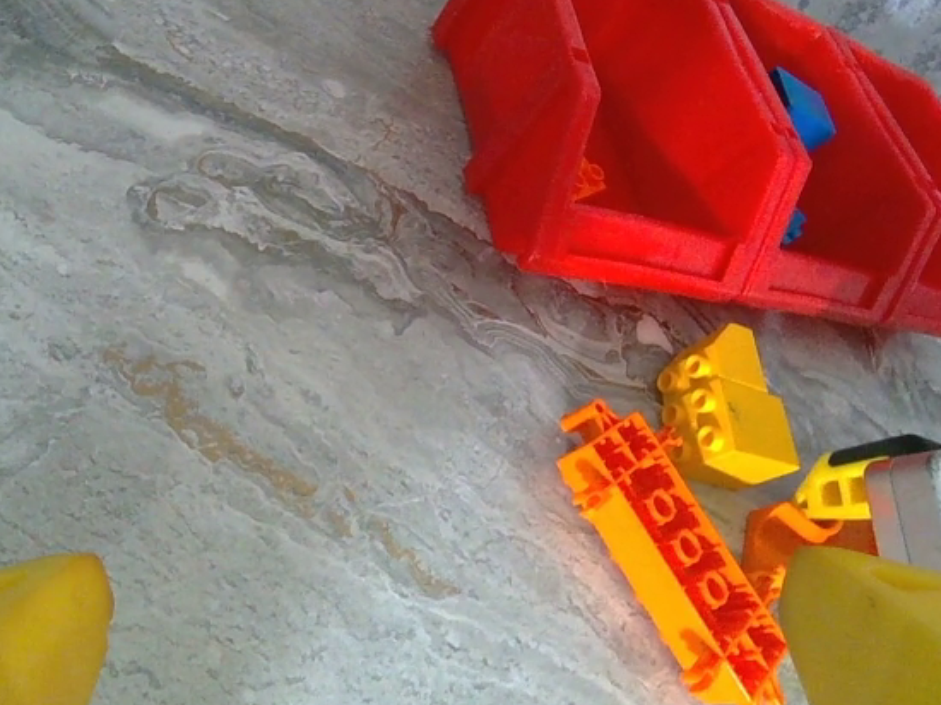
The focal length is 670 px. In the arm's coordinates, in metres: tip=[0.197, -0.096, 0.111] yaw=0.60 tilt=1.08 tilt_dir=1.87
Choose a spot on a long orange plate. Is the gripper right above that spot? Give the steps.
Long orange plate: at (673, 560)
Spot straight below the gripper: (245, 663)
Offset right in the image ~ 0.135 m
Offset up in the image ~ 0.038 m
Image right, in the arm's axes = (cos(yaw), sin(yaw)) = (cos(0.60), sin(0.60)) = (0.825, 0.565)
Image up, in the arm's axes = (-sin(yaw), cos(yaw)) = (-0.565, 0.825)
Move = offset right * image right + offset up * image up = 0.135 * (0.825, 0.565) + 0.038 * (-0.565, 0.825) = (0.090, 0.108) m
New position = tip + move = (0.197, -0.096) + (0.090, 0.108) = (0.287, 0.012) m
Distance to move = sqrt(0.090**2 + 0.108**2) = 0.141 m
Lined up (within 0.02 m)? 0.141 >= 0.02, so no
